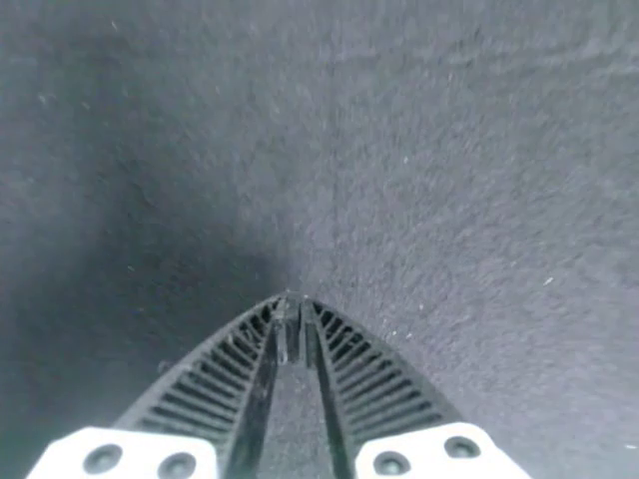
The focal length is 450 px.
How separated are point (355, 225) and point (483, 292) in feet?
0.17

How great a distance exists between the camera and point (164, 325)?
0.572 ft

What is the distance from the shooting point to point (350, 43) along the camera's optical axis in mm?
172

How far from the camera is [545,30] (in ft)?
0.54

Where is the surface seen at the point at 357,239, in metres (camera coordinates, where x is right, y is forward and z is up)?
(0.016, 0.169, -0.002)

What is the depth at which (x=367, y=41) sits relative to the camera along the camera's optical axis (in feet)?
0.56

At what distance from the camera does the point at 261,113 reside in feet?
0.58

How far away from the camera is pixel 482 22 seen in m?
0.17

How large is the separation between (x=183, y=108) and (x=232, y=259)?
0.210 ft

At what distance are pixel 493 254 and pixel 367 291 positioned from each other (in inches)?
1.85

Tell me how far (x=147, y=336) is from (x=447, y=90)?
0.15m

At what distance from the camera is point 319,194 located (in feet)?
0.56

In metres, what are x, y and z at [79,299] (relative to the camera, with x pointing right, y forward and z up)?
(-0.093, 0.179, -0.026)

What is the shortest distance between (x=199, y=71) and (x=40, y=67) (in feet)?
0.23

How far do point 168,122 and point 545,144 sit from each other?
14.3 centimetres

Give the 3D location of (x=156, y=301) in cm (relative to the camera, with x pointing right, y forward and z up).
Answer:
(-6.1, 17.6, -2.6)

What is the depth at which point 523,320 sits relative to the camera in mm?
161

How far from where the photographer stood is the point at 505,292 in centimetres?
16.2
